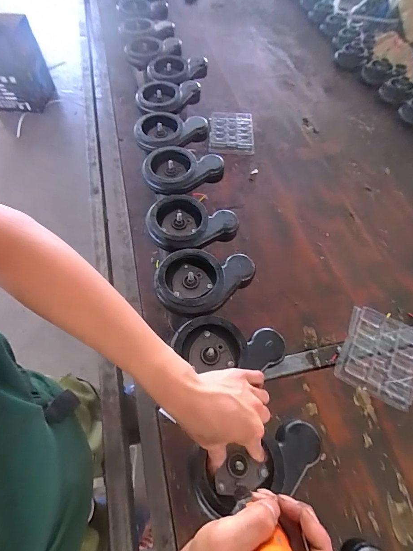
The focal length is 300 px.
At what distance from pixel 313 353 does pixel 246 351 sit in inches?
10.07

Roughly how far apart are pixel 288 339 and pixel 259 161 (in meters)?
0.551

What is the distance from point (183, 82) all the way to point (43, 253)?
67.4cm

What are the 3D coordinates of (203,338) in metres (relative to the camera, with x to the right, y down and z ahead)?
(-0.004, 0.097, 0.458)

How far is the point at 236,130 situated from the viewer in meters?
0.943

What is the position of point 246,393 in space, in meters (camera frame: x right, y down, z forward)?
(0.047, 0.138, 0.349)

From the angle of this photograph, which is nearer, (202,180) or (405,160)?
(202,180)

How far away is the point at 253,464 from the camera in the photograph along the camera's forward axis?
376 millimetres

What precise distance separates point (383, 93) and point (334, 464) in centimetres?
122.7

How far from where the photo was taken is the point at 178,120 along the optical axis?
0.683 metres

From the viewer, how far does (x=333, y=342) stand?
2.097 ft

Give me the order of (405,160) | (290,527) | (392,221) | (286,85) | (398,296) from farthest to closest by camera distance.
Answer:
(286,85), (405,160), (392,221), (398,296), (290,527)

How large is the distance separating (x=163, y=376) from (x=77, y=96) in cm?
249.9

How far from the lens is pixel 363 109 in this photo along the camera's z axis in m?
1.097

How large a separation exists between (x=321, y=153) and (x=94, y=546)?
42.69 inches

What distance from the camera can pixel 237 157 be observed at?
92.9 cm

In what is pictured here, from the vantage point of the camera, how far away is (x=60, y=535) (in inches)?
14.27

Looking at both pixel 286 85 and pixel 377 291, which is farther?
pixel 286 85

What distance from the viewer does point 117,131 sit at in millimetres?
947

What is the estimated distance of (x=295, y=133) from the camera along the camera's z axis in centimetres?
105.0

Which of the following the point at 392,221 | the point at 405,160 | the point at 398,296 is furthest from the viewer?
the point at 405,160

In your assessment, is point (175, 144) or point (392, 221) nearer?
point (175, 144)

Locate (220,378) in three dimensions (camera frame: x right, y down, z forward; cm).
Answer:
(1.7, 12.3, 35.7)
